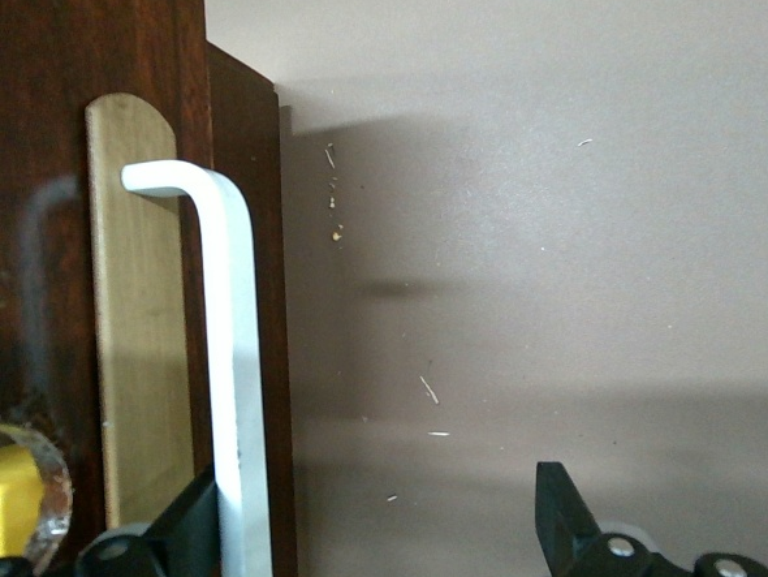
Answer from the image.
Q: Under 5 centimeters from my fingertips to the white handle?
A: No
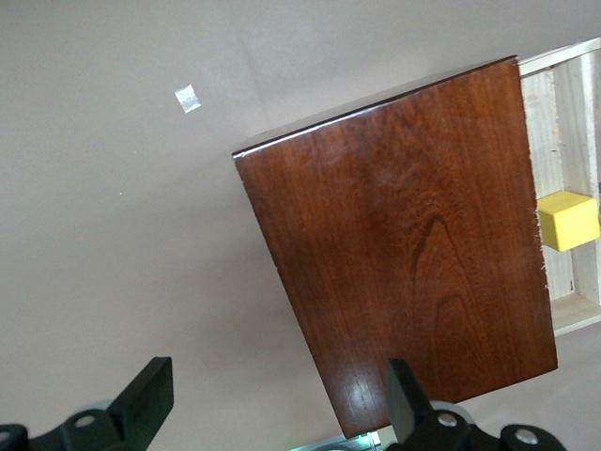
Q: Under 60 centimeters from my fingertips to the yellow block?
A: Yes
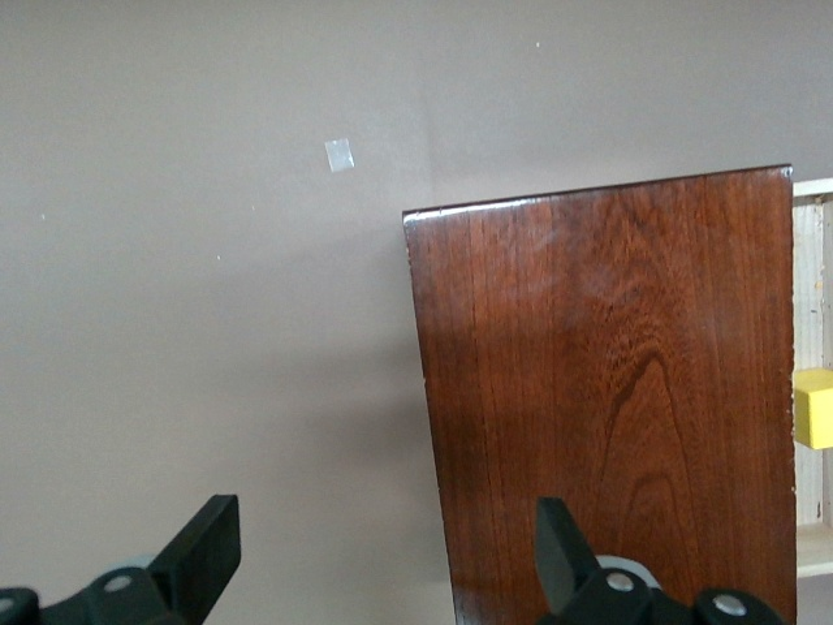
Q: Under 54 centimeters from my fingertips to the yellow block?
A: Yes
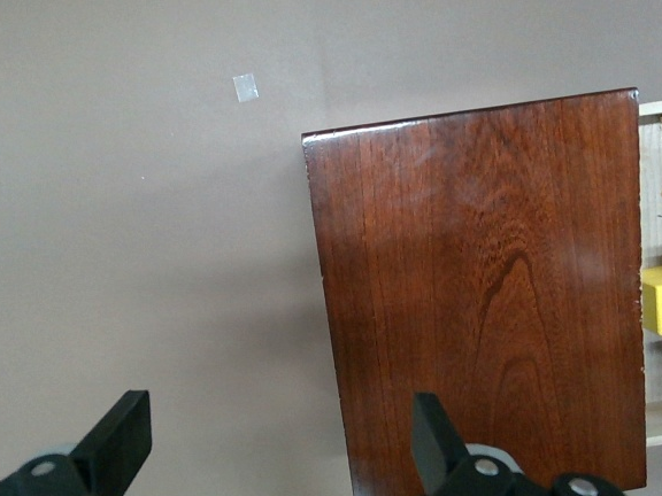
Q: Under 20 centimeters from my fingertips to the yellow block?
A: No
